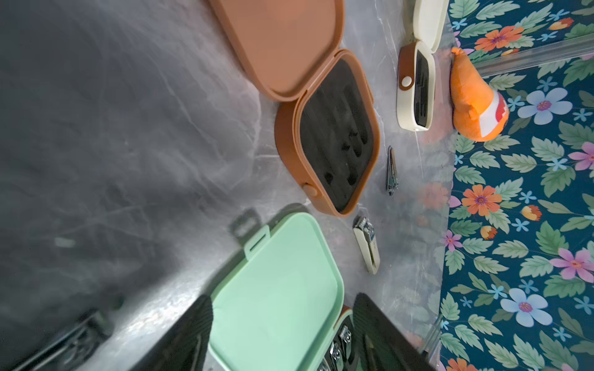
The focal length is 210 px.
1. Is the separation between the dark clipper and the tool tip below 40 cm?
Yes
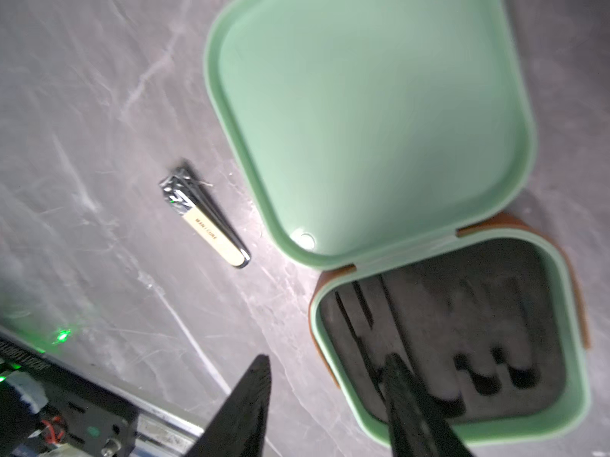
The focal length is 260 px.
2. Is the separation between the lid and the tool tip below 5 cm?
No
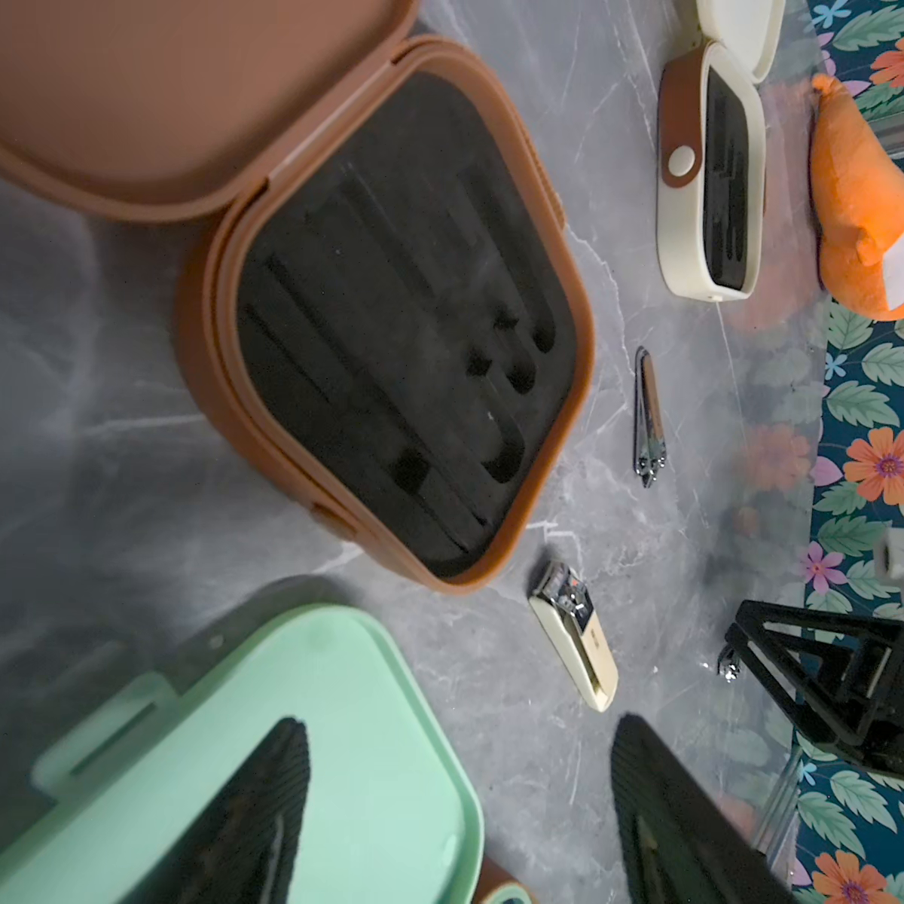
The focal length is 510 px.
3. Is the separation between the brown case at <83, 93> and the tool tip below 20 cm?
Yes
